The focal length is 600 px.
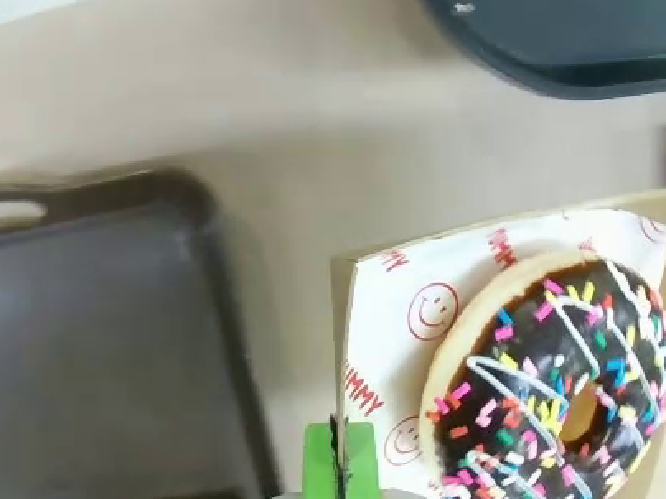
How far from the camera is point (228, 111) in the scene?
325 millimetres

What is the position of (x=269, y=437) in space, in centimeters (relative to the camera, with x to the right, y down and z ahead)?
(-4.1, 11.8, 36.3)

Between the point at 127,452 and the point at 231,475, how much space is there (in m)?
0.068

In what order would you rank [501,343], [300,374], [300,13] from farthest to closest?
[300,374] > [300,13] > [501,343]

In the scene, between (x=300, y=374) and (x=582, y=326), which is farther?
(x=300, y=374)

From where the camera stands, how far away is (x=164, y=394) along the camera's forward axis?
1.126ft

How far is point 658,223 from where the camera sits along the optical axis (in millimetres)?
177

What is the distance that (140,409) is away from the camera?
34.3 centimetres

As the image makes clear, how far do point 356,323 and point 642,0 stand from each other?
0.316 meters

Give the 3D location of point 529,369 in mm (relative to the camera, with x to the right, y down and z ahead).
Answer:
(53, 32, 153)

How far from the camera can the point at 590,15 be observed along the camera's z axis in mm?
324

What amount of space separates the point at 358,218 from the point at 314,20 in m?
0.117

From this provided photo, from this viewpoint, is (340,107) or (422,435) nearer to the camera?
(422,435)

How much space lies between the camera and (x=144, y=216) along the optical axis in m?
0.324

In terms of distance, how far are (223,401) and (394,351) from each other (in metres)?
0.217

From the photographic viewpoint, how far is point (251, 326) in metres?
0.349

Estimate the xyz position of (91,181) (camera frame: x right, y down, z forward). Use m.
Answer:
(-0.128, -0.037, 0.299)

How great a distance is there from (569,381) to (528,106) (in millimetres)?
236

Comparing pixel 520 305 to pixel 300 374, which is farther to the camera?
pixel 300 374

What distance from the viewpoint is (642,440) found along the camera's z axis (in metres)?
0.166

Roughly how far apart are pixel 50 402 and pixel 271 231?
0.175 m

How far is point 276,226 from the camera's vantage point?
1.118 ft

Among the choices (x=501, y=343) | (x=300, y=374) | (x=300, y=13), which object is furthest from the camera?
(x=300, y=374)
